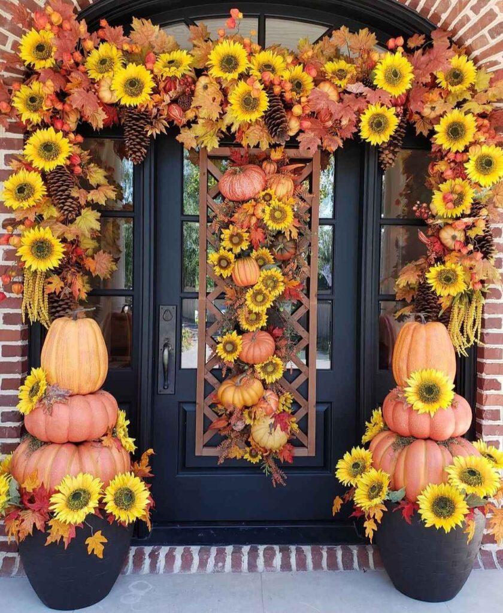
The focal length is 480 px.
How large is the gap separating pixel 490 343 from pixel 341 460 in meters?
1.00

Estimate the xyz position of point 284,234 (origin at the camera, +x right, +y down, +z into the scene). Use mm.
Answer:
(174, -385, 2557)

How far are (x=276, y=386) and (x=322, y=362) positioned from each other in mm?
311

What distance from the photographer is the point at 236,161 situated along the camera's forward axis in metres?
2.53

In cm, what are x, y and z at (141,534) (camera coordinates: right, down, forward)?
(-59, 121, 255)

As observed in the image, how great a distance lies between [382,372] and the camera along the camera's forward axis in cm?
271

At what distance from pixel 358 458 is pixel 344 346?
2.21ft

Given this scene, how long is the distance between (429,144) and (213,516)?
237 centimetres

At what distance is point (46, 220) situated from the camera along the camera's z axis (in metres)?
2.26

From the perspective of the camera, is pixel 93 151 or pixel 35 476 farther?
pixel 93 151

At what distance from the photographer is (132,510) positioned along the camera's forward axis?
78.7 inches

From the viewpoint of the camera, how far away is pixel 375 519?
2316mm

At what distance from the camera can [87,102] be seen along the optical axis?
2.21 metres

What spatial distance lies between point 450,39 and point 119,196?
191cm

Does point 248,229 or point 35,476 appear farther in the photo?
point 248,229

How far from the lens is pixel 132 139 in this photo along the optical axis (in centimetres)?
237

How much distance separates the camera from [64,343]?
6.95 feet

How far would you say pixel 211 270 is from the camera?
2621mm

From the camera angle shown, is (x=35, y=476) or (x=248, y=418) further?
(x=248, y=418)

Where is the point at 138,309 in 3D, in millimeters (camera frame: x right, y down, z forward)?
(-613, 15, 2590)

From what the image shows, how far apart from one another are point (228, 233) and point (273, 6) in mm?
1259
